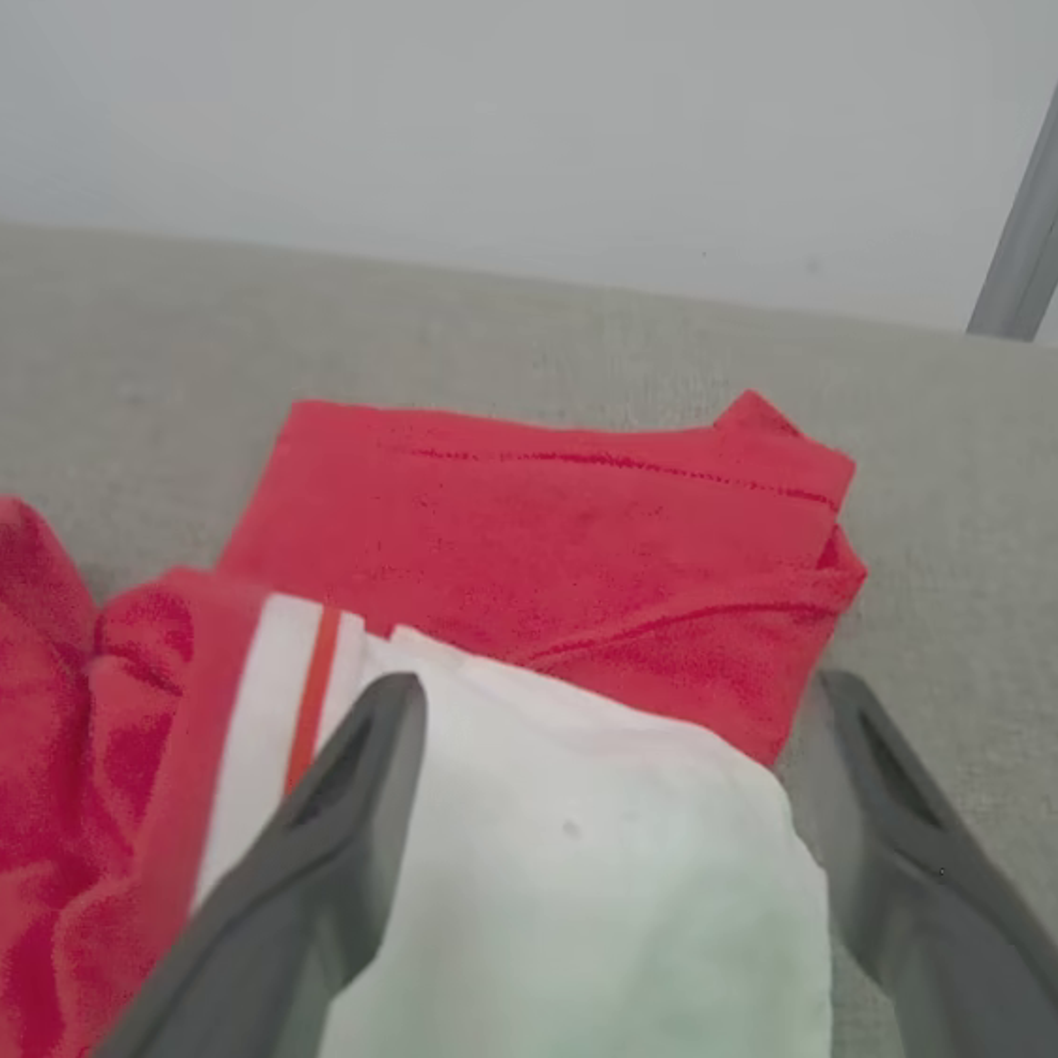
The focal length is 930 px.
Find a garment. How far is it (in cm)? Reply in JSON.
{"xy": [614, 560], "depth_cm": 22.3}
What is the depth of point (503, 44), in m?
0.473
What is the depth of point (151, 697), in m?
0.144
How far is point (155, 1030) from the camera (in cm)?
6.2
